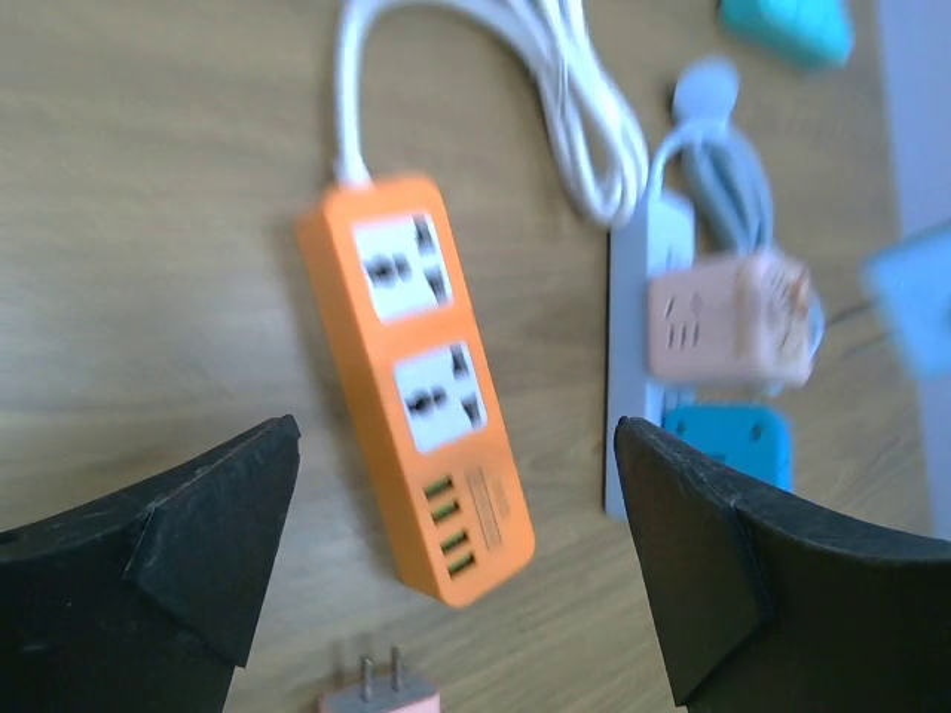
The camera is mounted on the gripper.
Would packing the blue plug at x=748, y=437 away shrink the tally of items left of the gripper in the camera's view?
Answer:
No
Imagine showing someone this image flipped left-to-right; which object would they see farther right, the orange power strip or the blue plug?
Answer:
The orange power strip
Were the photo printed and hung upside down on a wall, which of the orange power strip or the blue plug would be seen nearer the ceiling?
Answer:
The blue plug
